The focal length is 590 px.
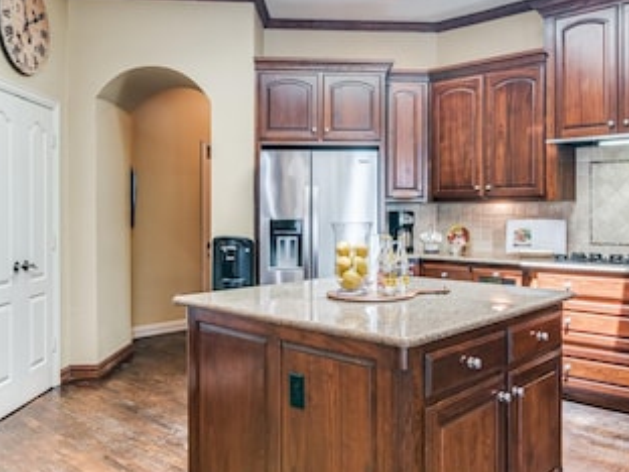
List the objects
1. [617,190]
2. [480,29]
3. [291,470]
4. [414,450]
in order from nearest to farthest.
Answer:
[414,450] → [291,470] → [617,190] → [480,29]

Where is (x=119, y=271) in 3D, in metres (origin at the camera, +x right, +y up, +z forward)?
(-1.63, -0.29, 5.24)

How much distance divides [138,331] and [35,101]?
107 inches

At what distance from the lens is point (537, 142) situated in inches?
168

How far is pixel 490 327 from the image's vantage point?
2.04 meters

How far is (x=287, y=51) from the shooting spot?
207 inches

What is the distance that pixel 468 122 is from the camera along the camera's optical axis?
15.4 feet

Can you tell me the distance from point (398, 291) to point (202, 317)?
0.81 meters

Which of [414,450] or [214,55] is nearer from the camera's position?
[414,450]

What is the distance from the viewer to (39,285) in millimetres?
4325

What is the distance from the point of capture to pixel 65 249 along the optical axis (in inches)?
183

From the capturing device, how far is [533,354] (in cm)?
226

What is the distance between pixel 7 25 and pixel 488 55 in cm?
360

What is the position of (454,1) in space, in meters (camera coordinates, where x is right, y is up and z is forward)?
(1.17, 1.95, 4.69)

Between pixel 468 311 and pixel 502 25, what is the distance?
361 centimetres

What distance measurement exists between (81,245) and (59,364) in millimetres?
893

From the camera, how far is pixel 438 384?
1.82 m

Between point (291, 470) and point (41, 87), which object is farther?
point (41, 87)

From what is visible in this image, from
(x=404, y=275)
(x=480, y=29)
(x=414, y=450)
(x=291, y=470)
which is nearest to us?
(x=414, y=450)

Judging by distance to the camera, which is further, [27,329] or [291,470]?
[27,329]

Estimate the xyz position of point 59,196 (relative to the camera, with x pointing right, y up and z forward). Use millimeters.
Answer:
(-1842, 296, 4525)

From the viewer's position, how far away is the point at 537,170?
429 cm

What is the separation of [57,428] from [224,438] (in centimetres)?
180
